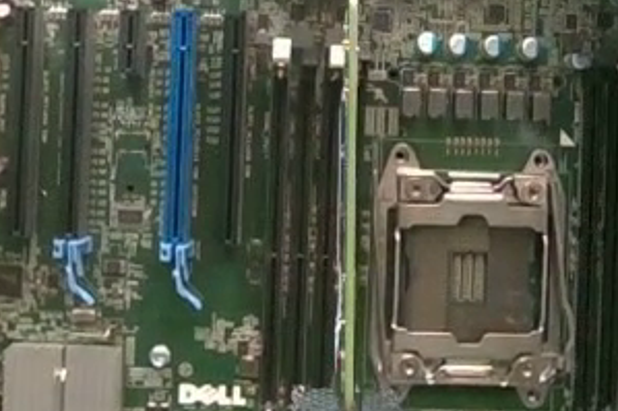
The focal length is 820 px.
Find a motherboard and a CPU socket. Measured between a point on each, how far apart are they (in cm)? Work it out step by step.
Motherboard: pixel (251, 166), depth ≈ 32.3 cm
CPU socket: pixel (470, 310), depth ≈ 32.2 cm
Difference across the image ≈ 10.4 cm
Depth difference = 32.3 - 32.2 = 0.1 cm
Total distance = sqrt(difference across the image^2 + depth difference^2) = sqrt(10.4^2 + 0.1^2) = 10.4 cm
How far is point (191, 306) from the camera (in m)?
0.321
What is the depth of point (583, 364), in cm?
32.3
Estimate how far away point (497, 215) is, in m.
0.318
